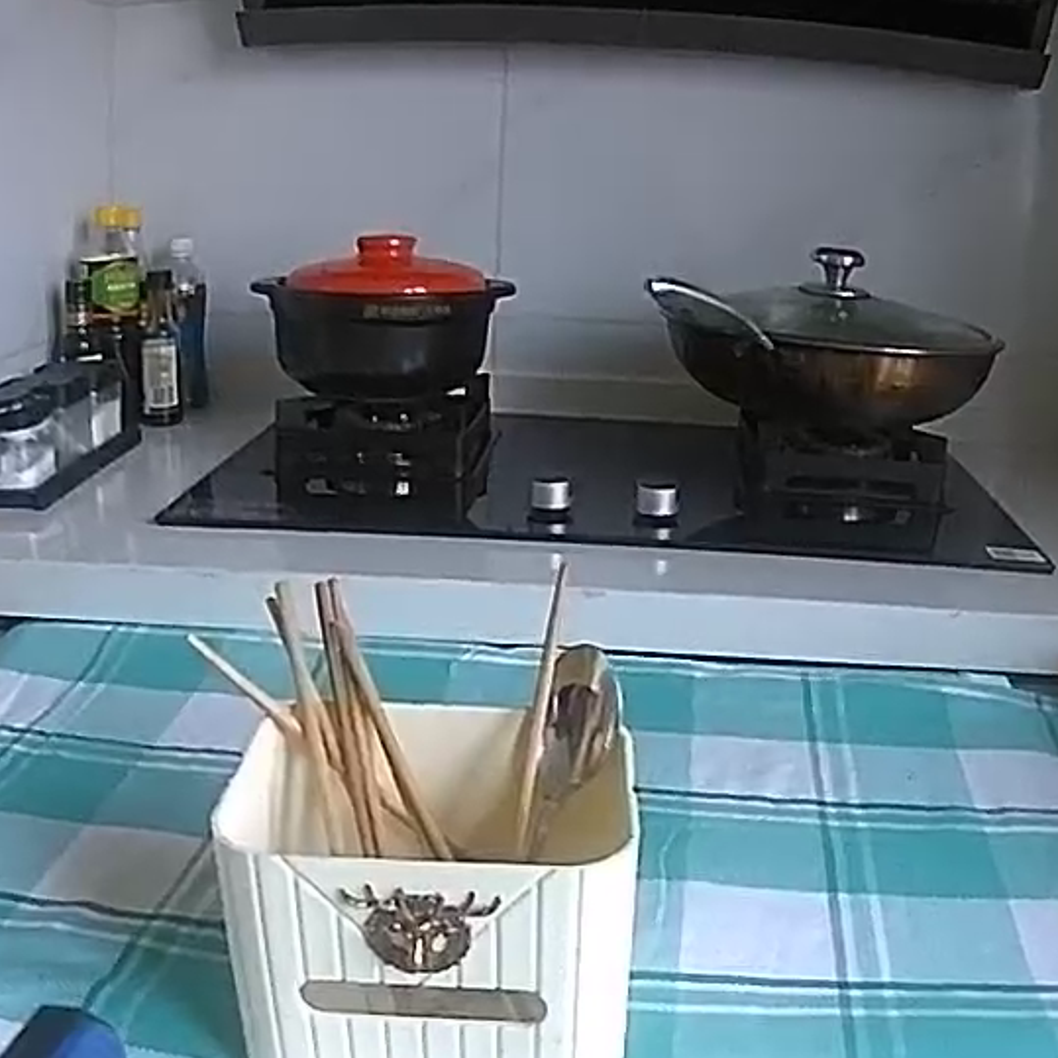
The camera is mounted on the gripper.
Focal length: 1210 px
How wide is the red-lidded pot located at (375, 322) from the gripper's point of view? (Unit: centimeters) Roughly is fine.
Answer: 21 cm.
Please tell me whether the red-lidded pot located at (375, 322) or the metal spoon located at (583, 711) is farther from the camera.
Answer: The red-lidded pot.
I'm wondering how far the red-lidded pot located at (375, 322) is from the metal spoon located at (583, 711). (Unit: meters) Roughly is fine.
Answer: 0.65 m.
